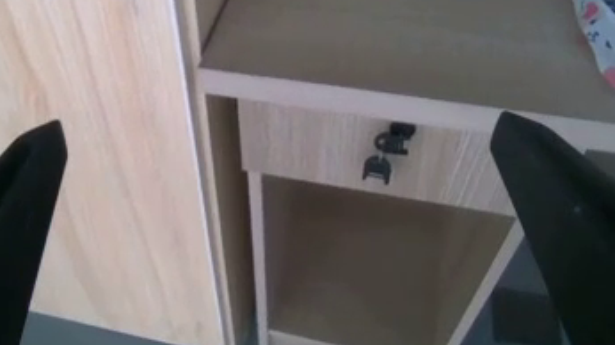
Depth of point [194, 205] from the viewer?
(A) 31.1 cm
(B) 61.9 cm
(C) 15.6 cm
-> (B)
How far back is point [176, 244] relative to point [578, 228], as seen by the camera?
(A) 86.1 cm
(B) 57.9 cm
-> (B)
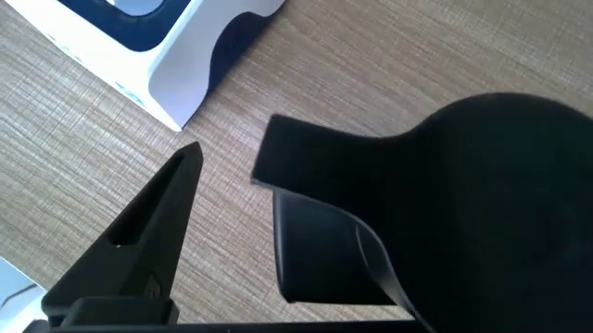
Depth of point [39, 99] from the viewer?
(A) 39.0 cm
(B) 17.8 cm
-> (B)
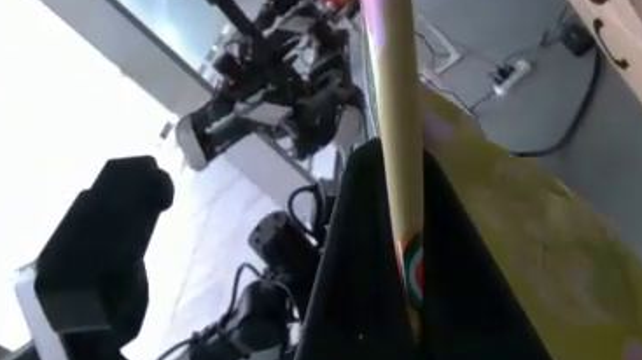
Depth of point [329, 44] from the viewer?
(A) 134.6 cm
(B) 302.2 cm
(C) 201.7 cm
(D) 452.9 cm
-> (C)
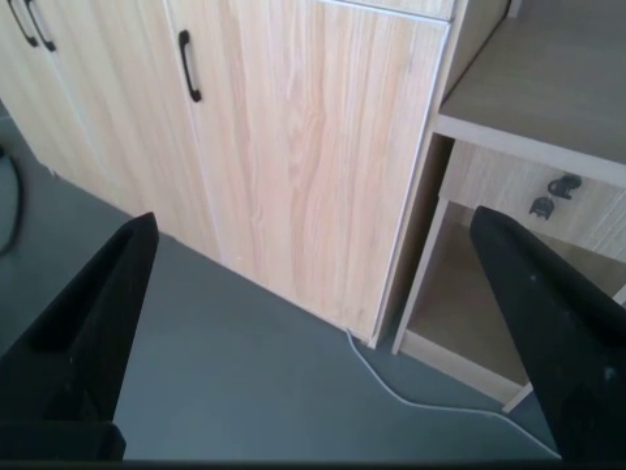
Depth of point [224, 46] from the viewer?
(A) 295.1 cm
(B) 634.6 cm
(C) 137.2 cm
(D) 63.8 cm
-> (D)
